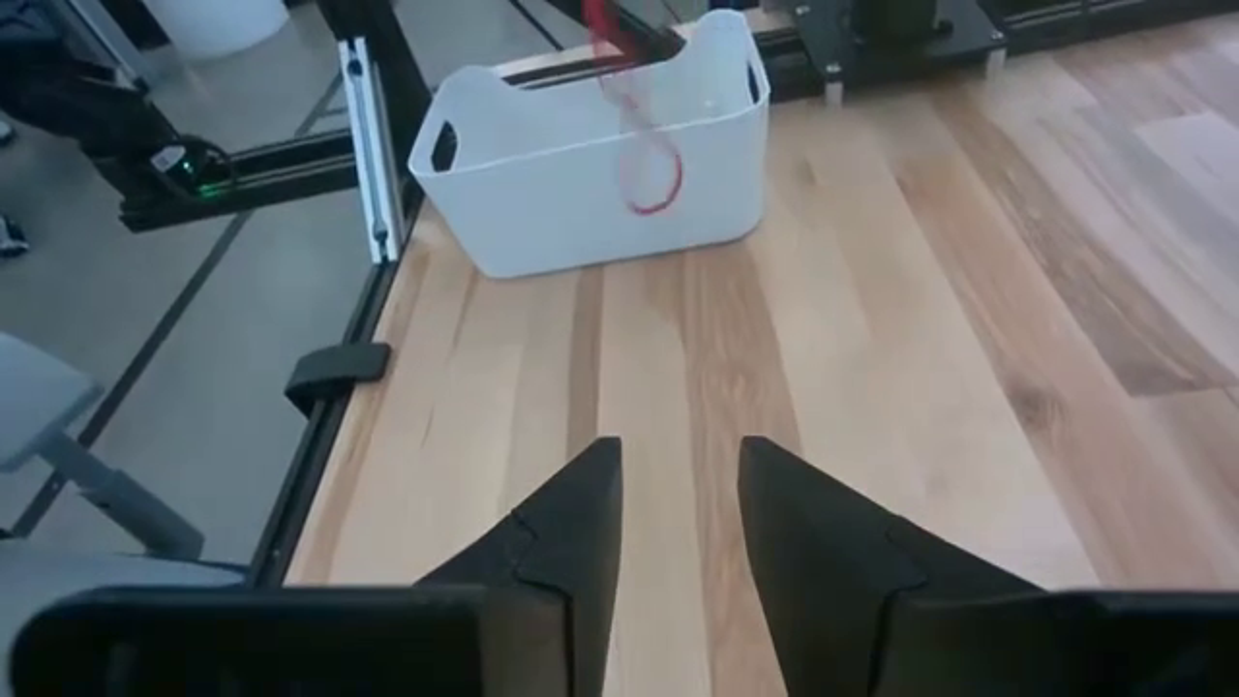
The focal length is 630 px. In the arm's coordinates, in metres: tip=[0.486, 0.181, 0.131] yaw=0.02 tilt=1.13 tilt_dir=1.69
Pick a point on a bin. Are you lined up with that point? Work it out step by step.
Bin: at (562, 175)
Spot straight below the gripper: (738, 694)
Offset right in the picture ≈ -0.058 m
Offset up in the picture ≈ 0.228 m
Picture right, in the arm's axes = (cos(yaw), sin(yaw)) = (cos(0.02), sin(0.02)) = (1.000, 0.020)
Picture up, in the arm's axes = (-sin(yaw), cos(yaw)) = (-0.020, 1.000)
Move = offset right × picture right + offset up × picture up = -0.058 × (1.000, 0.020) + 0.228 × (-0.020, 1.000) = (-0.063, 0.227) m
Target = tip + move = (0.486, 0.181) + (-0.063, 0.227) = (0.423, 0.408) m
Length of the move = √((-0.063)² + 0.227²) = 0.236 m
Lined up (within 0.02 m)? 0.236 ≥ 0.02, so no
